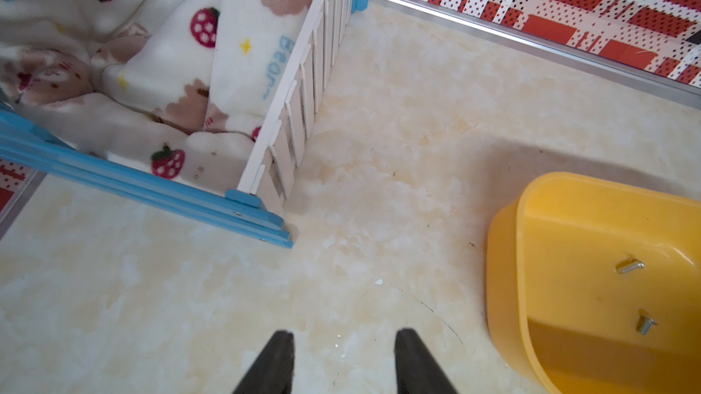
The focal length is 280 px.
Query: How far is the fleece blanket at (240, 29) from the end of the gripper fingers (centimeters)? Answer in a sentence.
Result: From the end effector fingertips to the fleece blanket at (240, 29) it is 24.1 centimetres.
